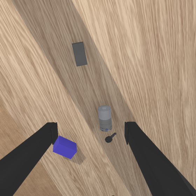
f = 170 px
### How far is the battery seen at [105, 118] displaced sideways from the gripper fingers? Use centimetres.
I'd say 1.7 cm to the right.

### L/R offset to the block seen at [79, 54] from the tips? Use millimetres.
Approximately 41 mm to the left.

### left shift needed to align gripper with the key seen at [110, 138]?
No.

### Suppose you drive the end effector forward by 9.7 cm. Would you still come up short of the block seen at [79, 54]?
Yes.

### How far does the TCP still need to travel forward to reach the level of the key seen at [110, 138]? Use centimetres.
About 30.4 cm along the axis.

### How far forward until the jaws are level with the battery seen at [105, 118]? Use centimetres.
About 25.6 cm, forward only.

